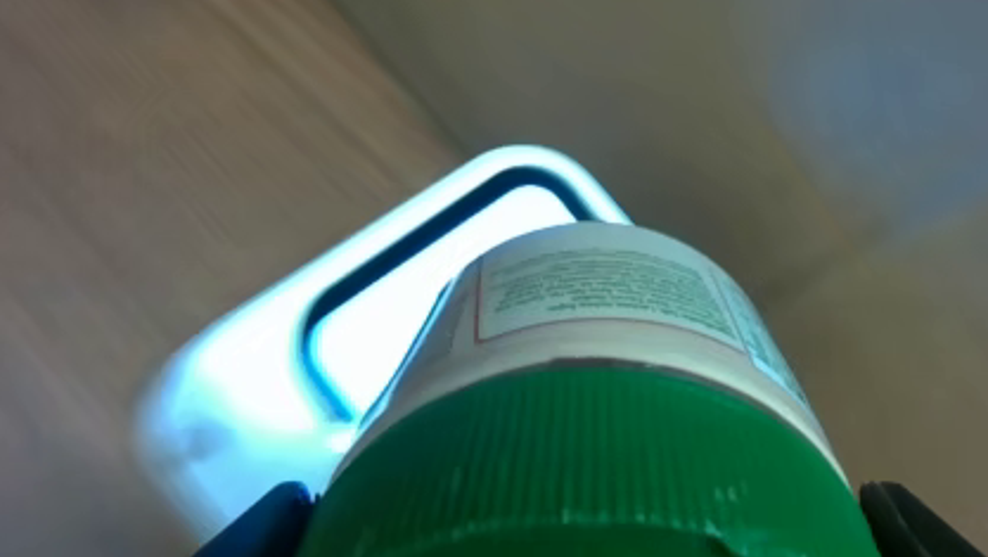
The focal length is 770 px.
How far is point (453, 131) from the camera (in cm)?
31.7
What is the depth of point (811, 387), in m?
0.263
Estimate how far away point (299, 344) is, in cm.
18.1
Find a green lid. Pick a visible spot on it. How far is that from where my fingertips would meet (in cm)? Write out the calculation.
Where the fingertips would meet: at (607, 527), depth ~ 9.5 cm
Green lid: at (586, 522), depth ~ 6.1 cm
Ahead = object depth - fingertip depth = 6.1 - 9.5 = -3.4 cm
Right of the fingertips ~ -0.2 cm
Down from the fingertips ~ -1.3 cm
Straight-line distance = sqrt(ahead**2 + right**2 + down**2) = sqrt((-3.4)**2 + (-0.2)**2 + (-1.3)**2) = 3.6 cm
